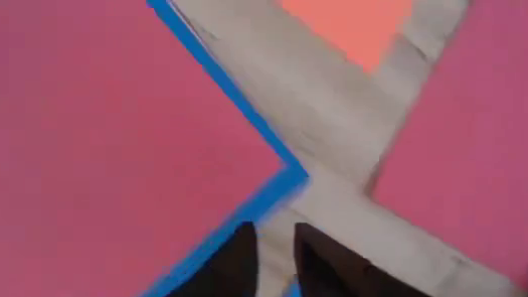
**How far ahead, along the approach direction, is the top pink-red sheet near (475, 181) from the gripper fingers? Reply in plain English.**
The along-axis distance from the fingertips to the top pink-red sheet near (475, 181) works out to 7.2 inches.

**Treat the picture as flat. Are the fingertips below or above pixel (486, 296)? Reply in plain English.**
The fingertips appear above pixel (486, 296) in the picture.

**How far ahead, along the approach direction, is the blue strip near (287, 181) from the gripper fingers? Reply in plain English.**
The along-axis distance from the fingertips to the blue strip near (287, 181) works out to 6.0 inches.

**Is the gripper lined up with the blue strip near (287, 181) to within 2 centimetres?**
No.

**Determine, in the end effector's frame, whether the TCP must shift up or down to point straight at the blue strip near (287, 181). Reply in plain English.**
To aim directly at the blue strip near (287, 181), the end effector must shift, in its own frame, down.

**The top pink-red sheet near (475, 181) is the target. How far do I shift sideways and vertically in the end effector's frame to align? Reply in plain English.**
In the tool frame, pointing the fingers straight at the top pink-red sheet near (475, 181) calls for a shift of 7.6 inches to the right and 1.9 inches down.

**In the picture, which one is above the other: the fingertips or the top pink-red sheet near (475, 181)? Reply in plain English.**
The top pink-red sheet near (475, 181) appears above the fingertips in the picture.

